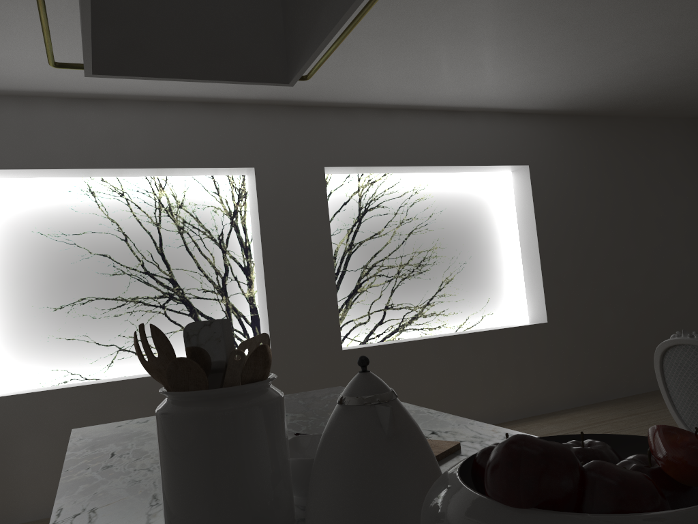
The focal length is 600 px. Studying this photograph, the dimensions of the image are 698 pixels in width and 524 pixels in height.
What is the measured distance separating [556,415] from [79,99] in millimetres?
3937

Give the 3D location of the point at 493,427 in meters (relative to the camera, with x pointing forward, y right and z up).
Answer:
(1.30, 0.31, -0.35)

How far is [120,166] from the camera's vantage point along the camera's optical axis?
144 inches

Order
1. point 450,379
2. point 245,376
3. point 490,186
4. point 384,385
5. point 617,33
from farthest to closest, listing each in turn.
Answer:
point 490,186, point 450,379, point 617,33, point 245,376, point 384,385

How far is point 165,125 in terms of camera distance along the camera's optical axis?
12.4ft

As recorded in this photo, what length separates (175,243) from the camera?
4.13 meters

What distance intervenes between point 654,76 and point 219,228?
326cm

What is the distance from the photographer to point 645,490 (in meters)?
0.39

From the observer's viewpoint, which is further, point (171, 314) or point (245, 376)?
point (171, 314)

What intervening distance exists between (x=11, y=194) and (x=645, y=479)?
413 cm

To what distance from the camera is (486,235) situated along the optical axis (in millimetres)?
5119

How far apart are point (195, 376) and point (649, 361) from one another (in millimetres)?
5211

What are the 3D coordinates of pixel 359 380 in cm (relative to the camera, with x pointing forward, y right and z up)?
(70, 1, -14)

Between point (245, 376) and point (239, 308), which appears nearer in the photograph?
point (245, 376)

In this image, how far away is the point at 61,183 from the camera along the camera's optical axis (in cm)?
389

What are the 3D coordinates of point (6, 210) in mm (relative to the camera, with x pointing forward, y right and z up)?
(3759, -2130, 320)

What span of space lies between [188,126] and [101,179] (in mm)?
706

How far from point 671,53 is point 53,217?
13.4ft

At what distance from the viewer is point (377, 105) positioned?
4.30 meters

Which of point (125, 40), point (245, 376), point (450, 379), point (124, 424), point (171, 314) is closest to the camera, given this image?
point (245, 376)

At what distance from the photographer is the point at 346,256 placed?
4609mm

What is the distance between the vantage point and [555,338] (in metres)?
4.78

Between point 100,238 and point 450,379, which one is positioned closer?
point 100,238
